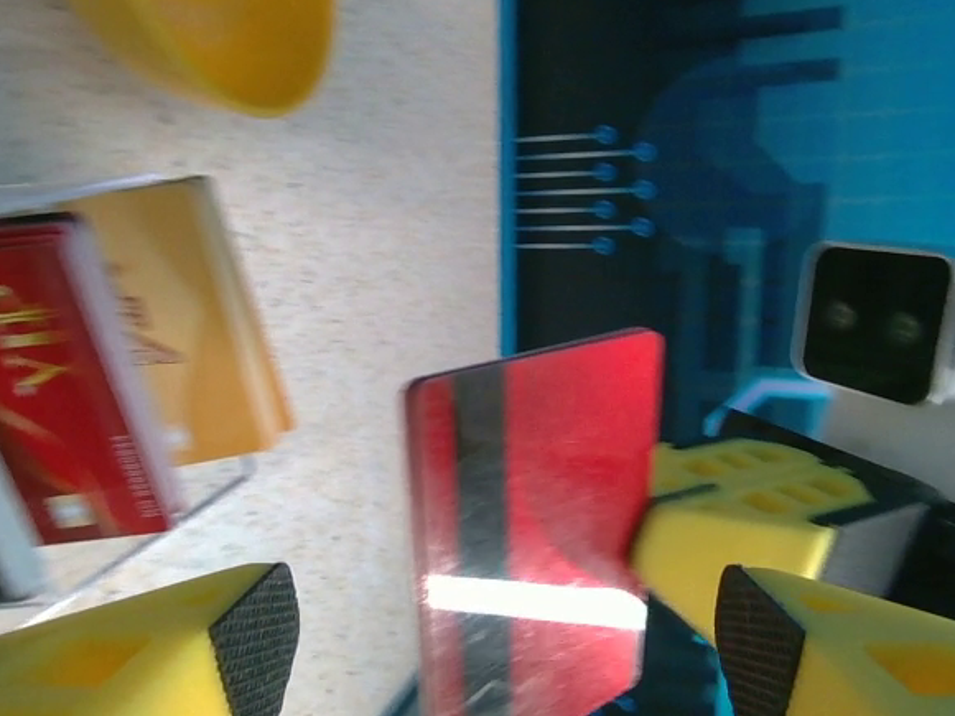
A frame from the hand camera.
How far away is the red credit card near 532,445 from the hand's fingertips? roughly 0.028 m
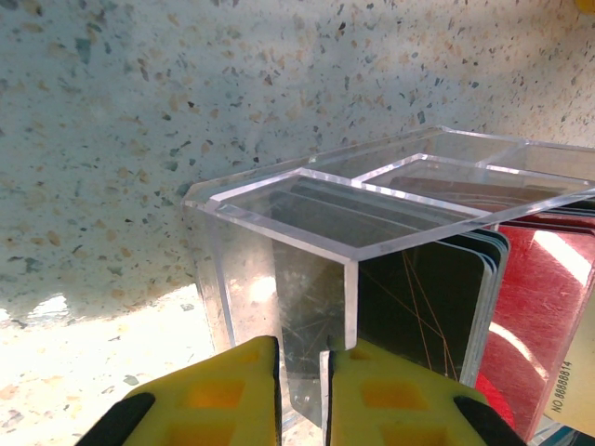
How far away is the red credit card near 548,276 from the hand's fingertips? roughly 0.064 m
